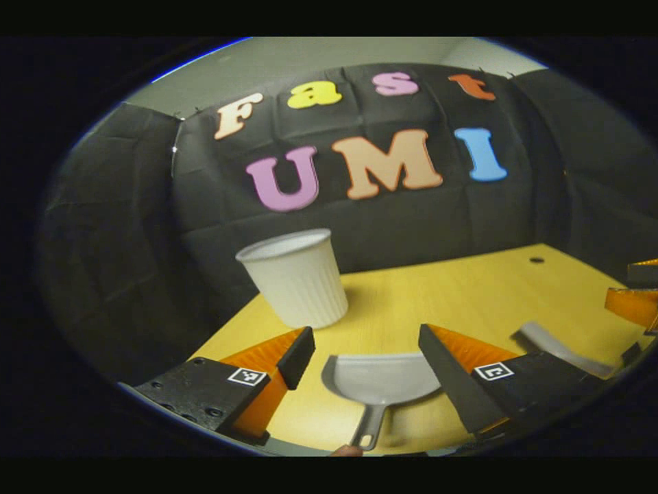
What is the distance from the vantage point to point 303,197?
0.63 meters

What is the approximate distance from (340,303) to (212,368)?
1.122 feet

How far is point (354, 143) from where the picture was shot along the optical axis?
54.3cm

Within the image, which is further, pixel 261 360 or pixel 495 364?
pixel 261 360

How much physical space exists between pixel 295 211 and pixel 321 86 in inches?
17.86

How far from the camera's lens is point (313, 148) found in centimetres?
56.9

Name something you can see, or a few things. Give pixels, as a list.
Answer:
- white garbage bin [296,278]
- yellow desktop [465,295]
- grey broom [558,348]
- grey dustpan [380,381]

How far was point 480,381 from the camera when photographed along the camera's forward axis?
0.05m

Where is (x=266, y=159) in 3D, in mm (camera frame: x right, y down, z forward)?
(-196, -298, 601)

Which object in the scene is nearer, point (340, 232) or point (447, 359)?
point (447, 359)

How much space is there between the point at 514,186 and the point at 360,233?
53.6cm

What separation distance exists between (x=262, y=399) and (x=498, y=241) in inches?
30.25

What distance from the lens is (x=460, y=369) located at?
6.8cm

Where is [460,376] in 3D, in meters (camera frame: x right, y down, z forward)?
(0.054, 0.064, 0.066)

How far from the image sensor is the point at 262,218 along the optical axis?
0.68 meters

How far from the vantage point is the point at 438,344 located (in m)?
0.10

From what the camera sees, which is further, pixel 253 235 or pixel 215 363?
pixel 253 235

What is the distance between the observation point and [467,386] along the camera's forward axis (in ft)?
0.19
